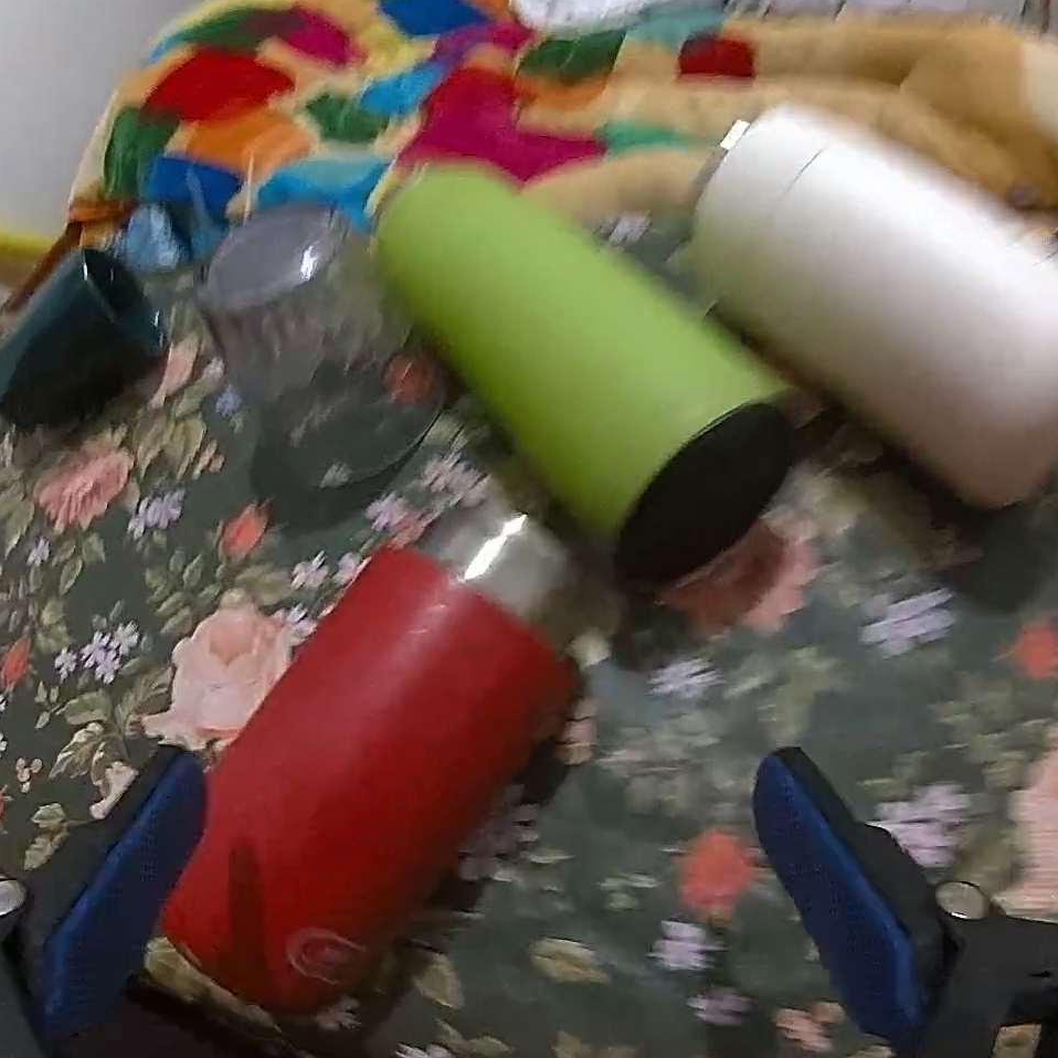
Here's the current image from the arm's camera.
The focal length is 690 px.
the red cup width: 57 mm
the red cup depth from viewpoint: 140 mm
